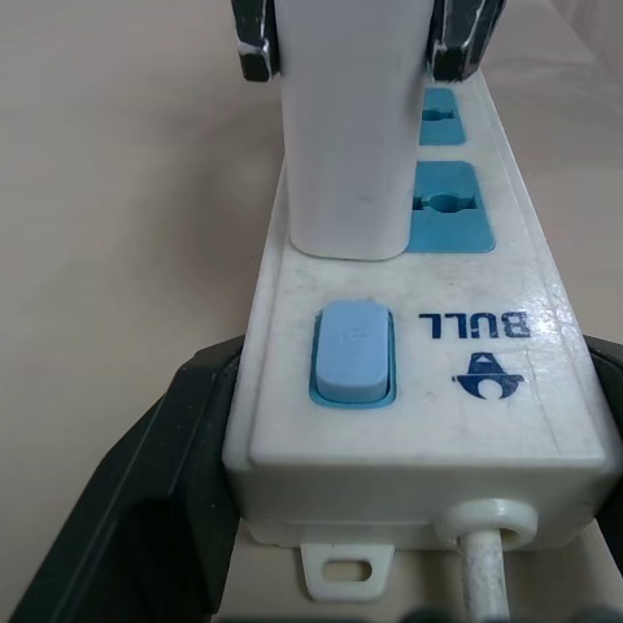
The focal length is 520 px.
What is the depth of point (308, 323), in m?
0.089
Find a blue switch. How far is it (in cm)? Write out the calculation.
Position in the image: (352, 357)
Edge pixels: (316, 350), (389, 355)
Size in pixels = √((389 - 316)² + (355 - 350)²) = 73 px
Physical size ≈ 1.2 cm
Distance from the camera = focal length × physical size / size in pixels = 520 × 1.2 / 73 = 8.5 cm
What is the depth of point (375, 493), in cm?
7.6
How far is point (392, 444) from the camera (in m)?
0.073
